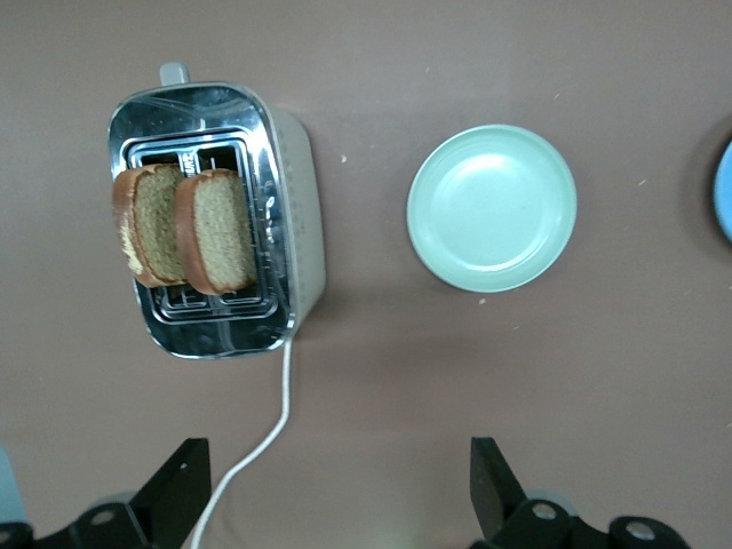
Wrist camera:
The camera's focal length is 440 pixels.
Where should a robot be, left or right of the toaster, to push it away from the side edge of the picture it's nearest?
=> Left
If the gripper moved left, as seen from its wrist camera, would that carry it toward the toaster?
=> Yes
